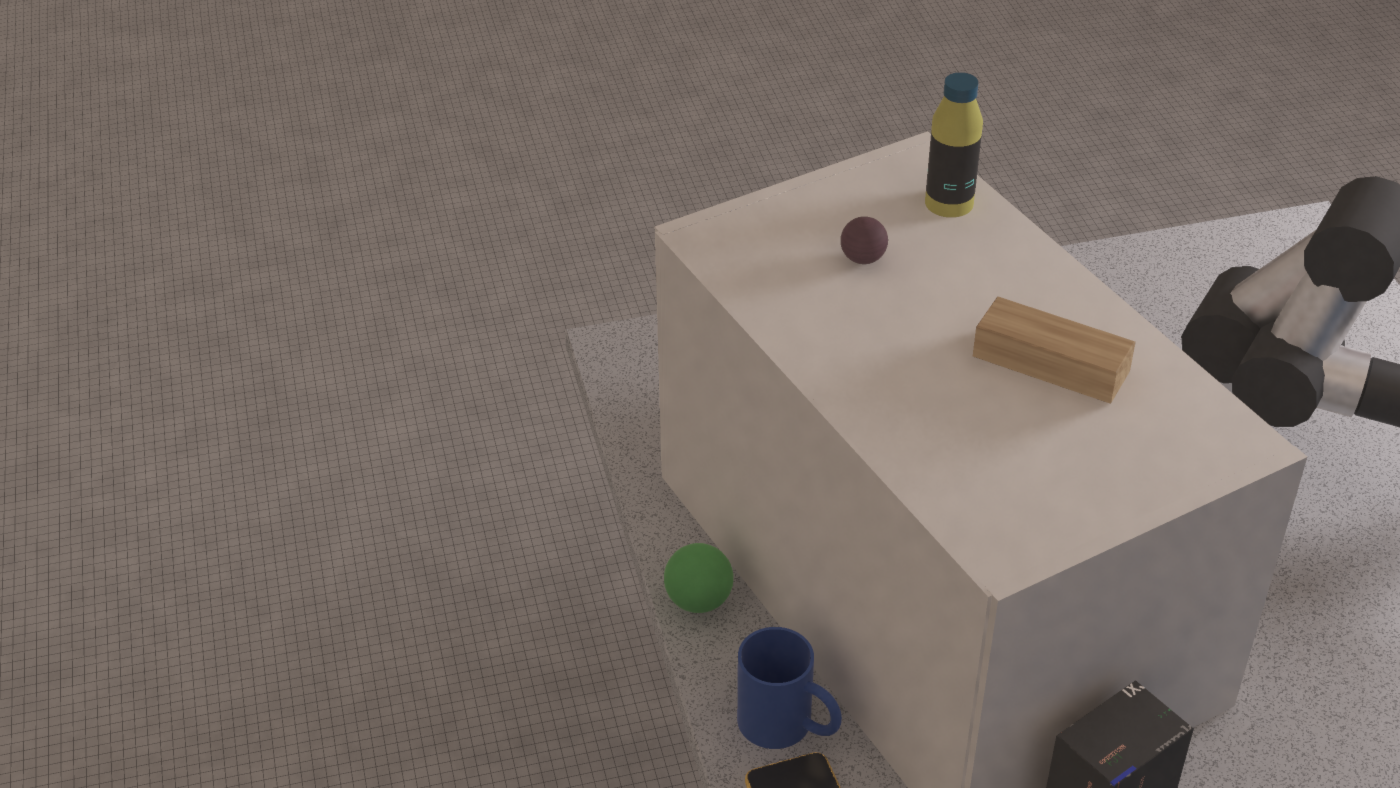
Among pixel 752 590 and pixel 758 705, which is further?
pixel 752 590

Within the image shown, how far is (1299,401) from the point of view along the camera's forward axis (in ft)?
5.958

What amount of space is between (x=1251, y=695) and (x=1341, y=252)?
0.419 metres

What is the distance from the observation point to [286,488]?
3.026 metres

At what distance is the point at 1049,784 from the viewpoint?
155.9 centimetres

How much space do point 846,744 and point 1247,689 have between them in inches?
14.88

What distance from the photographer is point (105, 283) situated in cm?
341.7

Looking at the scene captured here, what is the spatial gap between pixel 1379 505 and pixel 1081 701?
0.529m

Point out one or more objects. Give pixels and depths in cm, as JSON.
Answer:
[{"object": "mug", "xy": [779, 703], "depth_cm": 165.0}]

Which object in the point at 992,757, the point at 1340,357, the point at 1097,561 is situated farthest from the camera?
the point at 1340,357

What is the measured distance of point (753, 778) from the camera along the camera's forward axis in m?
1.661

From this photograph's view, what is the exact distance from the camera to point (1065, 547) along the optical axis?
56.78 inches

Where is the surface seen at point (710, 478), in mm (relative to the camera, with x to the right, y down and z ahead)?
(10, 82, 1830)

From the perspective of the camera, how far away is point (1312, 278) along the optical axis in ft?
5.864

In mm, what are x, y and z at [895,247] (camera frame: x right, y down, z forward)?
(178, -133, 1719)

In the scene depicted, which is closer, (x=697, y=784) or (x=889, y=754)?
(x=889, y=754)

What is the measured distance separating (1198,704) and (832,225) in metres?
0.543

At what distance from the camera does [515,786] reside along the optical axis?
8.515 ft
